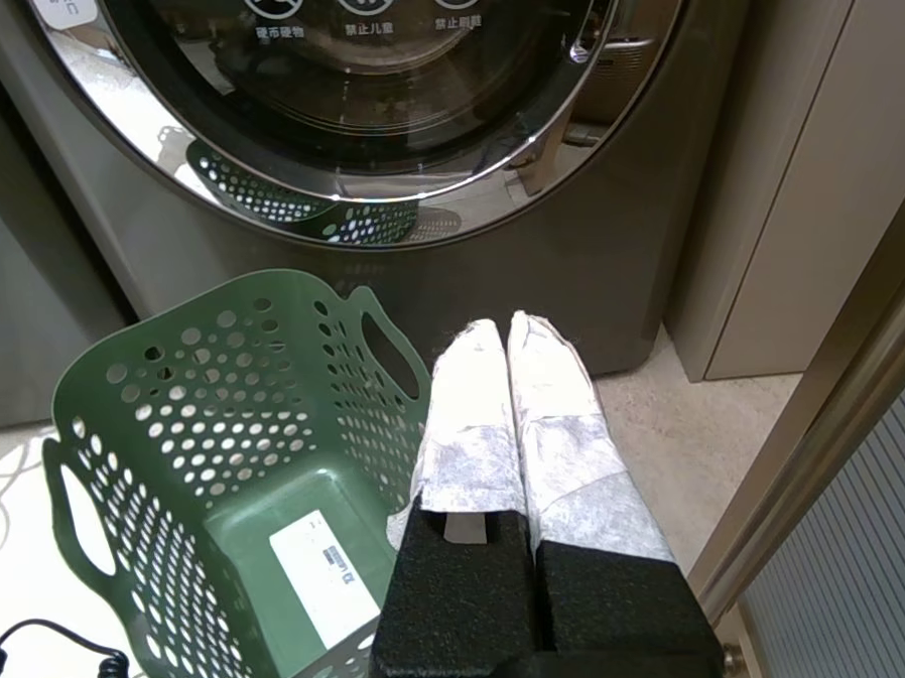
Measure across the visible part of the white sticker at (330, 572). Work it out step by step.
Physical span ≈ 6.8 cm
Edge pixels: (296, 593), (350, 562)
Span in the image = √((350 − 296)² + (593 − 562)²) = 62 px
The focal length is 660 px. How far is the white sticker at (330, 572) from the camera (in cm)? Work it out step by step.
Distance from the camera = focal length × physical span / span in the image = 660 × 6.8 / 62 = 72.4 cm
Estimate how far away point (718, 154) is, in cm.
69.0
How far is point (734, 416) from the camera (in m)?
0.85
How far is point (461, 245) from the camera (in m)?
0.69
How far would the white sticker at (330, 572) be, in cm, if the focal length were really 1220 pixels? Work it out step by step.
Distance from the camera = focal length × physical span / span in the image = 1220 × 6.8 / 62 = 133.8 cm
